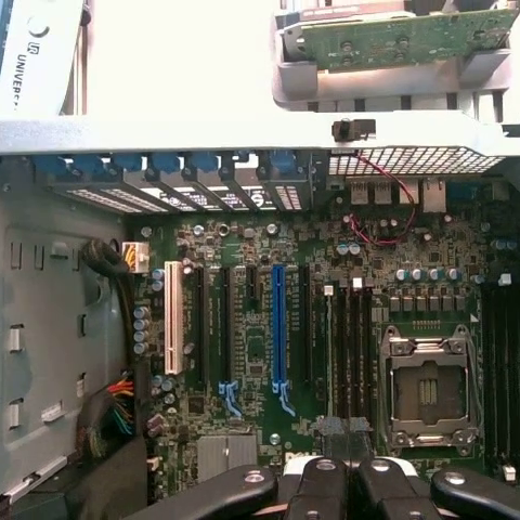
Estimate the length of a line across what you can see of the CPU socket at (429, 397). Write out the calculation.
Actual span: about 8.4 cm
Edge pixels: (429, 339), (430, 446)
Span in the image = sqrt((430 - 429)^2 + (446 - 339)^2) = 107 px
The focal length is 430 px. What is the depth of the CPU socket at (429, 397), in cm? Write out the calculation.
Distance from the camera = focal length * actual span / span in the image = 430 * 8.4 / 107 = 33.8 cm
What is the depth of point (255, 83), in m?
0.361
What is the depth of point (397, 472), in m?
0.095
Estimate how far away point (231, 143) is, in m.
0.192
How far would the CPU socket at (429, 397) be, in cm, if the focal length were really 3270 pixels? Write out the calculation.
Distance from the camera = focal length * actual span / span in the image = 3270 * 8.4 / 107 = 256.7 cm
